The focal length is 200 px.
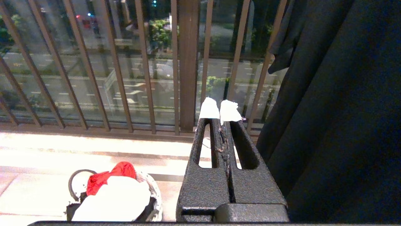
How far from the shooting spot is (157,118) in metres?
1.108

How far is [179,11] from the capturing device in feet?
2.391

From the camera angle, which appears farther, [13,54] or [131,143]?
[131,143]

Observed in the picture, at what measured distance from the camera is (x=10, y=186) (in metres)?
1.200

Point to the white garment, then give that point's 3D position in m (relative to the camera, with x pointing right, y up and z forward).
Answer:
(112, 197), at (-0.322, -0.306, 0.738)

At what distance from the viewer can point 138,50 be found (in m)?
0.845

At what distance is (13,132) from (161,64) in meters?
0.974

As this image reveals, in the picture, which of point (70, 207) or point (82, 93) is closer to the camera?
point (70, 207)

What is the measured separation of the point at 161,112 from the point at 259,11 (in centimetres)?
65.2

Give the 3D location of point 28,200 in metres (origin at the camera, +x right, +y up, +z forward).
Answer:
(-0.979, -0.492, 1.150)

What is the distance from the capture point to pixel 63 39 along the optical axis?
81.5 cm

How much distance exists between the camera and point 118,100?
40.27 inches

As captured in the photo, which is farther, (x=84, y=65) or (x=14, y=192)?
(x=14, y=192)

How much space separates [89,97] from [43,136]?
40.6 cm

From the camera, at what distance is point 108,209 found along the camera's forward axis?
2.311 ft

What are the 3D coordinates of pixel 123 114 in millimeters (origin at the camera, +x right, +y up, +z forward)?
(-416, -4, 1086)

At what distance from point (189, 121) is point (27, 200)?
102.4cm

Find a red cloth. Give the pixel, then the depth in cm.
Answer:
(107,174), 88.0 cm

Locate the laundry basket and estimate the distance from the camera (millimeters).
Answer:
(155, 194), 864 millimeters

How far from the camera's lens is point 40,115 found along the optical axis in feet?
3.607
